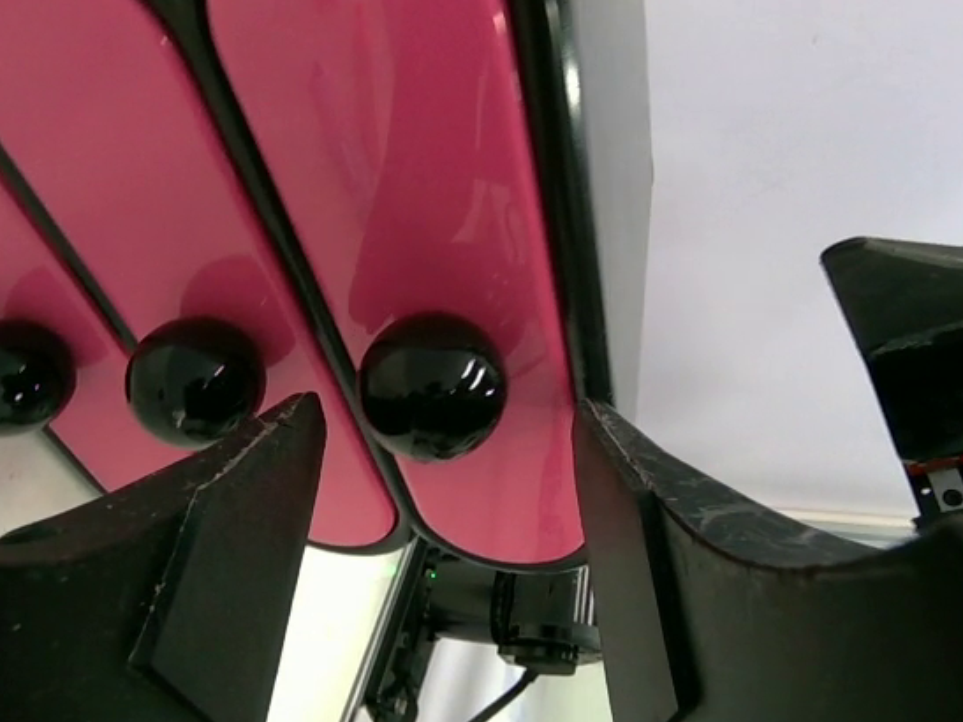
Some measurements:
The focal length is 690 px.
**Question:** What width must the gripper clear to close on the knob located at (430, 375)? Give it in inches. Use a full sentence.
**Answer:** The knob located at (430, 375) is roughly 1.1 in across.

